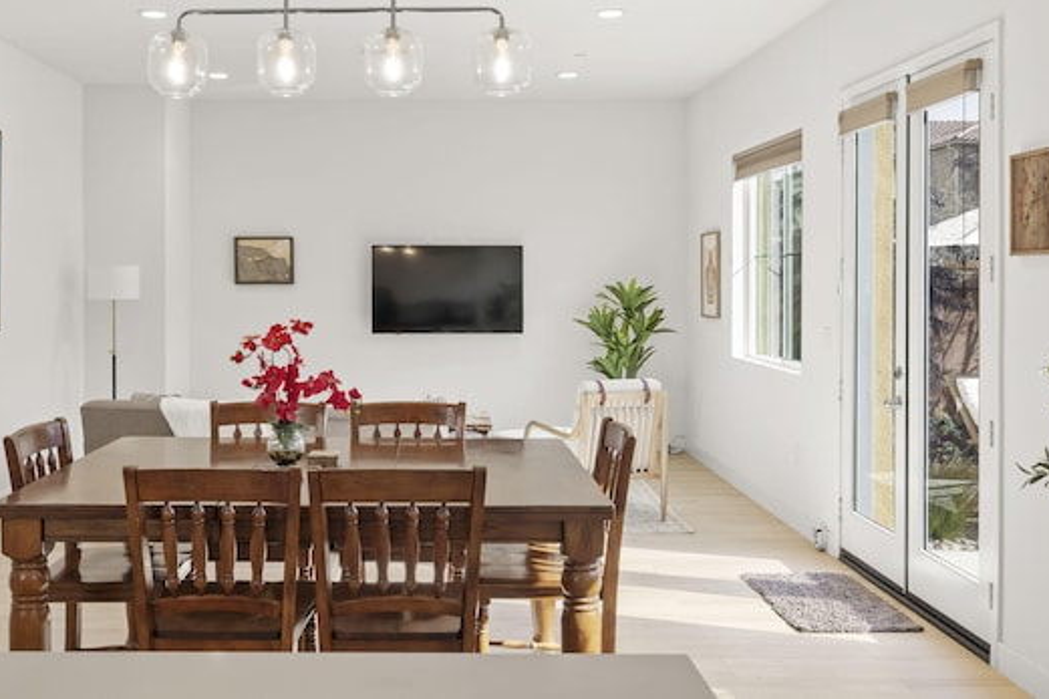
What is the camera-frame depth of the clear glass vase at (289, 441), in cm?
331.4
